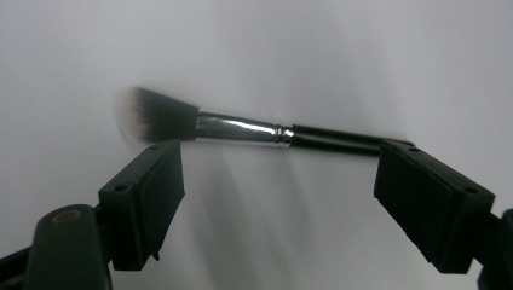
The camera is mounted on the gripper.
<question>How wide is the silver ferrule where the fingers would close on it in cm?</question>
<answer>around 1.1 cm</answer>
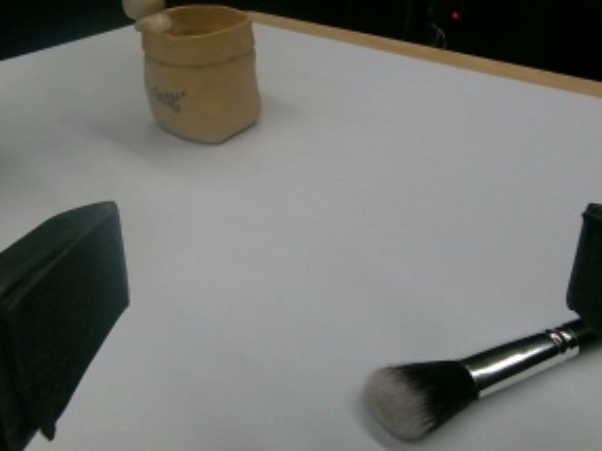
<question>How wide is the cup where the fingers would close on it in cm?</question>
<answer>around 7.8 cm</answer>
